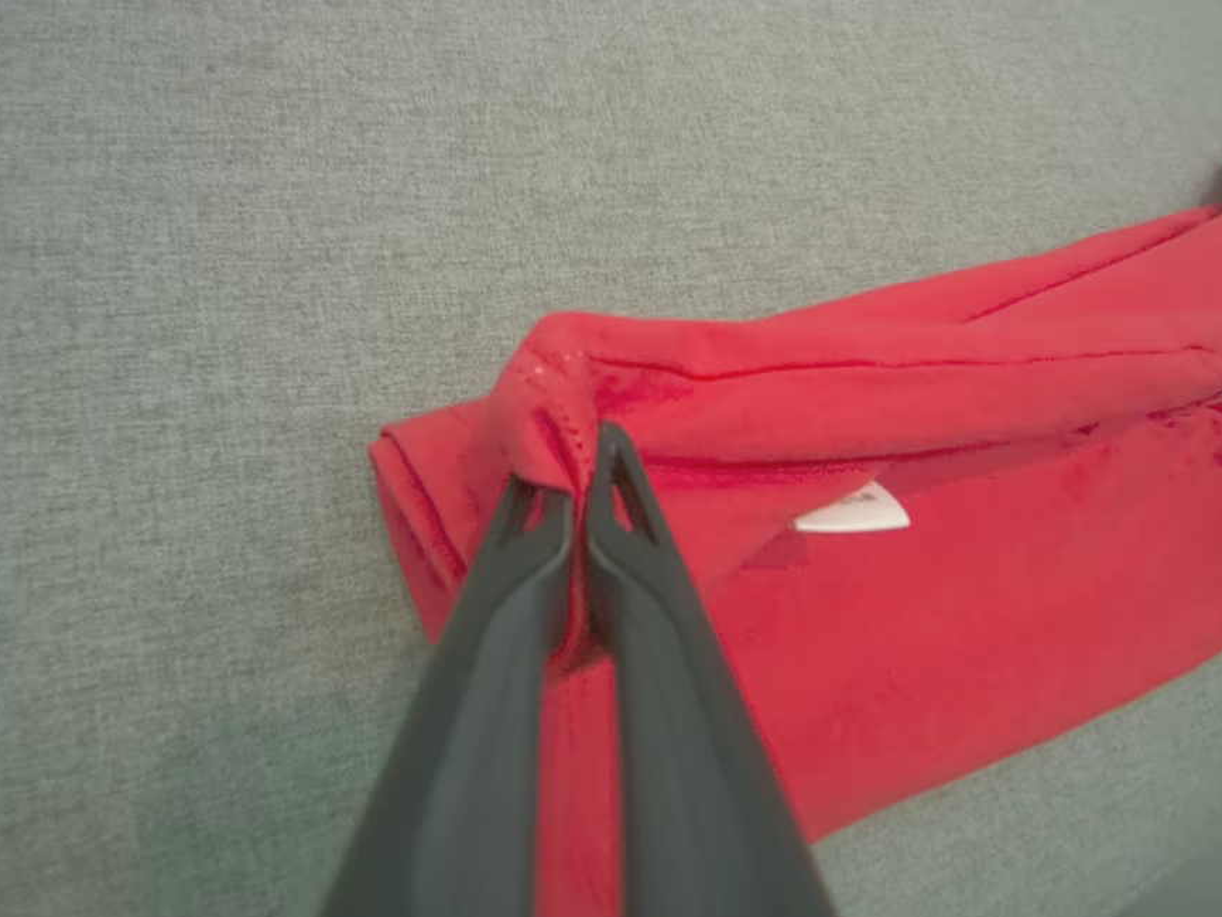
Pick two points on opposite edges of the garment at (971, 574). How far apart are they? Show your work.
True size ≈ 12.6 cm
Opposite edges: (898, 286), (1016, 749)
Size in pixels = sqrt((1016 - 898)^2 + (749 - 286)^2) = 478 px
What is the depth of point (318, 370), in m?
0.142
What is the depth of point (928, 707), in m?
0.169
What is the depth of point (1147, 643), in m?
0.197
